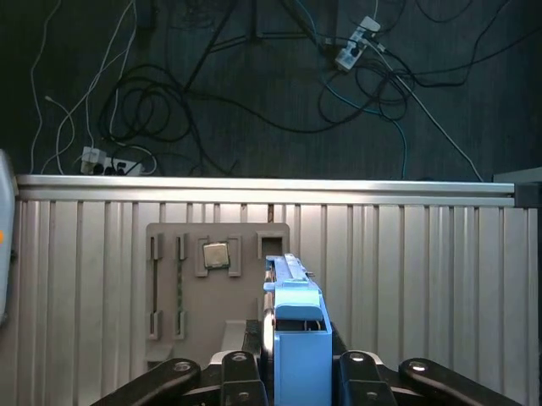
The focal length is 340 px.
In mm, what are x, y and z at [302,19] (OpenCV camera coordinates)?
(130, -776, 1367)

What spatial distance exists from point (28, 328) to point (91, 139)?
40.30 inches

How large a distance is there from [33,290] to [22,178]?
0.165 metres

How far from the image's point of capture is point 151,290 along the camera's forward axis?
18.69 inches

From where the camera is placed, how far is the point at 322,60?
137.4cm

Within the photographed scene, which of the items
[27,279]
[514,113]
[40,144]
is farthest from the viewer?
[514,113]

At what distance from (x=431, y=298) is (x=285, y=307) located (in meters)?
0.473

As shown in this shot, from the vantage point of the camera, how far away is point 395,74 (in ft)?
4.570

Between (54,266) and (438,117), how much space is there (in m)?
1.447

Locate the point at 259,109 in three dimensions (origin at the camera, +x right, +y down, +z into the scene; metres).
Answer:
(-0.047, -0.397, 1.358)

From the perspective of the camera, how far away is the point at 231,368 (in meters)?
0.102

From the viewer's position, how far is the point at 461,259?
0.516m

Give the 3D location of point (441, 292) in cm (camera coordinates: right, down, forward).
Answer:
(26.3, 13.1, 51.2)

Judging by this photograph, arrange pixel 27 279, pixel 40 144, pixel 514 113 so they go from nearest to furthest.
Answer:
pixel 27 279 → pixel 40 144 → pixel 514 113

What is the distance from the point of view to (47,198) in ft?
1.597

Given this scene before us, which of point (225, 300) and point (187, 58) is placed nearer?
point (225, 300)

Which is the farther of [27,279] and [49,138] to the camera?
[49,138]

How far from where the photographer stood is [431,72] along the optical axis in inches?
55.11

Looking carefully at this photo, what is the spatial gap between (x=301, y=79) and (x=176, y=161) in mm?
609

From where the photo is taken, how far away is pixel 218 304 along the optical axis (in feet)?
1.592

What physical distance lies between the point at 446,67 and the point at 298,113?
66.6cm

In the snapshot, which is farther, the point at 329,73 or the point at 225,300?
the point at 329,73

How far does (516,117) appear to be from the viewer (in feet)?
4.624
